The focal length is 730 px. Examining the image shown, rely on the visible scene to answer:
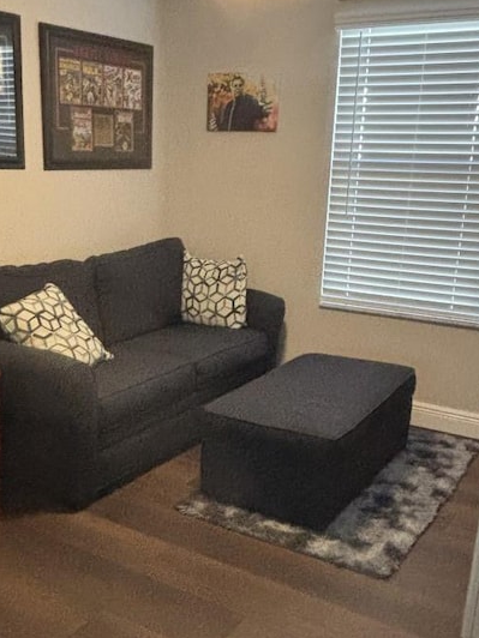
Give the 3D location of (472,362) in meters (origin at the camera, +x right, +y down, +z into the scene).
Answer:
(1.24, 0.24, 4.02)

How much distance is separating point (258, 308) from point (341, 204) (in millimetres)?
749

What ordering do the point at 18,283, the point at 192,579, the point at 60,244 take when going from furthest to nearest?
1. the point at 60,244
2. the point at 18,283
3. the point at 192,579

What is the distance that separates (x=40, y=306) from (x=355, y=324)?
1892 mm

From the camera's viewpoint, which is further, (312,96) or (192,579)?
(312,96)

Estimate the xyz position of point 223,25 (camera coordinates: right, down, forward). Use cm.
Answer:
(-10, -169, 442)

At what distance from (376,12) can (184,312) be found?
74.3 inches

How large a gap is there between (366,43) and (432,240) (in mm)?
1090

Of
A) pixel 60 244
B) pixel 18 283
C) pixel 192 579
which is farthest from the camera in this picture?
pixel 60 244

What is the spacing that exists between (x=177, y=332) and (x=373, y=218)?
1267mm

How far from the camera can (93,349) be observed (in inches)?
134

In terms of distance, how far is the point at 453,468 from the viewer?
11.8ft

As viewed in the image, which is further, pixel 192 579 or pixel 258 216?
pixel 258 216

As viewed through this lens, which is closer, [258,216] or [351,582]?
[351,582]

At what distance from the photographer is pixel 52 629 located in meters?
2.24

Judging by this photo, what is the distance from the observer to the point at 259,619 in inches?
93.2

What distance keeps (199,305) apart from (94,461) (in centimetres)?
157

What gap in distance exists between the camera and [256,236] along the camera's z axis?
14.9 feet

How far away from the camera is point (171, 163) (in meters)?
4.76

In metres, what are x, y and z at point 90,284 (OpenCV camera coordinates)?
(-0.79, -0.18, 3.86)

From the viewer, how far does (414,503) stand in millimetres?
3208

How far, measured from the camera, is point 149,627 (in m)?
2.28

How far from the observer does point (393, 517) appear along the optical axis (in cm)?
307
